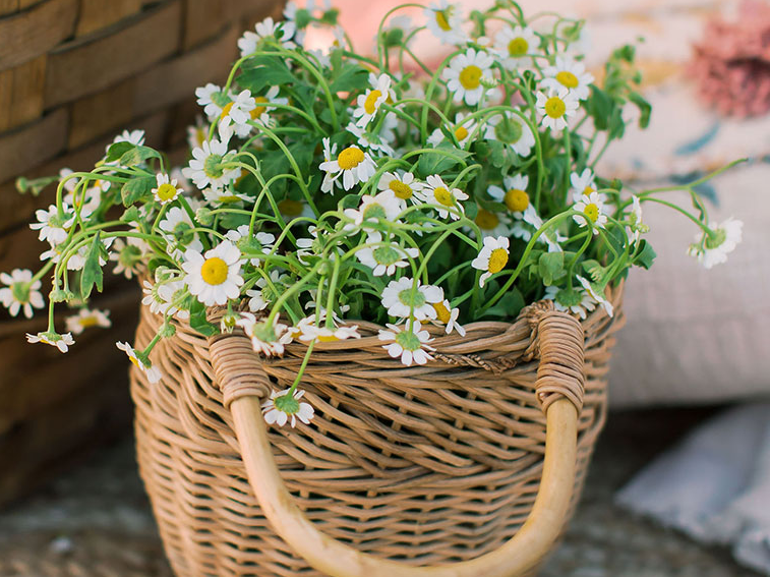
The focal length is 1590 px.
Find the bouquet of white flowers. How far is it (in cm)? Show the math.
Position in the image: (364, 192)
Opposite edges: (5, 278), (645, 119)
Size in pixels = √((645 − 5)² + (278 − 119)²) = 659 px
Physical size ≈ 25.1 cm
Distance = focal length × physical size ÷ size in pixels = 1590 × 25.1 ÷ 659 = 60.6 cm
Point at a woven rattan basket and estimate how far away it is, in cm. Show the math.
Position in the image: (369, 485)
Opposite edges: (164, 531), (598, 430)
Size in pixels = √((598 − 164)² + (531 − 430)²) = 446 px
Physical size ≈ 16.7 cm
Distance = focal length × physical size ÷ size in pixels = 1590 × 16.7 ÷ 446 = 59.5 cm
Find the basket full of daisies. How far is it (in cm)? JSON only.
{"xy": [367, 321], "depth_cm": 58.6}
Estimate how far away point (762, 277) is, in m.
0.752
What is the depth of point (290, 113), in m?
0.621
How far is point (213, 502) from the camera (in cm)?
62.3
